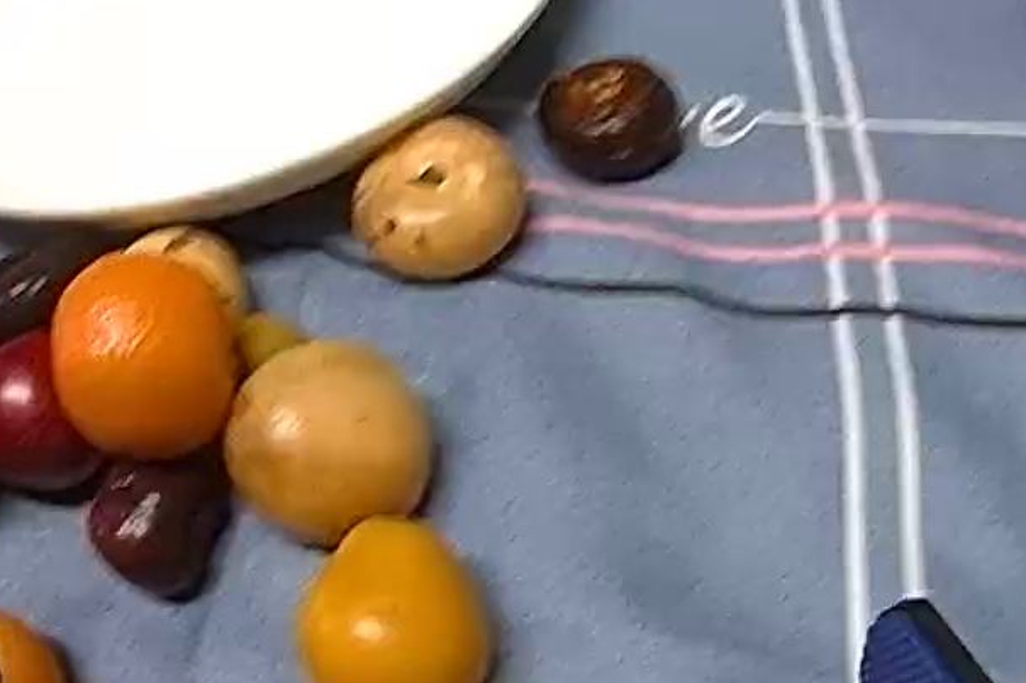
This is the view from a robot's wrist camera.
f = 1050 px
Depth comparison of the tan fruit located at [328, 444] and the dark brown fruit located at [611, 116]: the farther is the dark brown fruit.
The dark brown fruit located at [611, 116] is approximately 4 cm in width.
